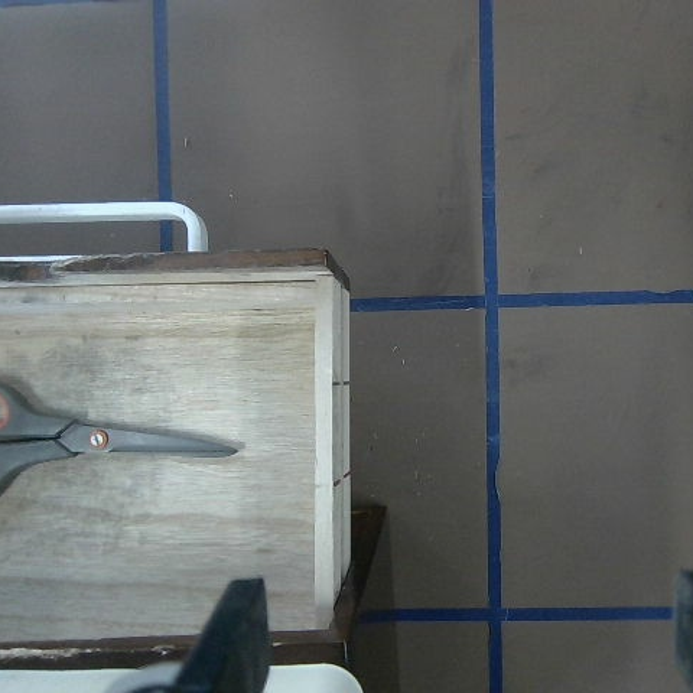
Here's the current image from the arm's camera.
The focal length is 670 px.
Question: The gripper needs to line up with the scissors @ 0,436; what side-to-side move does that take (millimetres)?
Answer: 256 millimetres left.

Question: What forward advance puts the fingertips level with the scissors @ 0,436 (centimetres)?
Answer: About 22.7 centimetres.

